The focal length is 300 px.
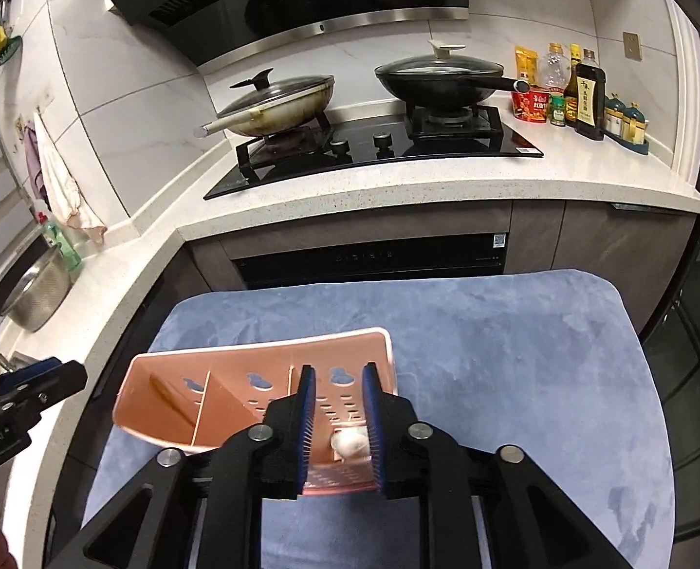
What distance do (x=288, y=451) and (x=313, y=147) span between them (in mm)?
735

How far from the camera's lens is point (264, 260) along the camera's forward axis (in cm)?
63.6

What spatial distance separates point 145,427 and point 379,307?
0.916 ft

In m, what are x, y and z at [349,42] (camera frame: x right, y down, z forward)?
(0.009, -0.772, 0.732)

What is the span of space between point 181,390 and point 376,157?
1.756ft

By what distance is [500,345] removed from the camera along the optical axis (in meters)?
0.287

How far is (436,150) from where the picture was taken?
0.551m

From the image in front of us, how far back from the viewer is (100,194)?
523 millimetres

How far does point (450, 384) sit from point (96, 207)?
33.23 inches

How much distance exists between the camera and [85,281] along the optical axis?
0.530 metres

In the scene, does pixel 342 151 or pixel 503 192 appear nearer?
pixel 503 192

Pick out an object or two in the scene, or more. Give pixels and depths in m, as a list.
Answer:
- black pan (438, 83): 0.512 m
- white counter (433, 188): 0.471 m
- lidded wok (283, 102): 0.573 m
- pink utensil holder (239, 387): 0.200 m
- gold glint (158, 387): 0.194 m

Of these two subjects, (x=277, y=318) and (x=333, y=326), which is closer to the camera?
(x=333, y=326)

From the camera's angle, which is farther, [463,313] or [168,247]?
[168,247]

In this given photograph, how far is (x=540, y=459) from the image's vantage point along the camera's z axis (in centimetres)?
19.3

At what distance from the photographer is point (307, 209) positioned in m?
0.524

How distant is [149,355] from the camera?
179mm

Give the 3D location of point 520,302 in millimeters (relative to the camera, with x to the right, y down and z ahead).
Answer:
(204, 20, 320)
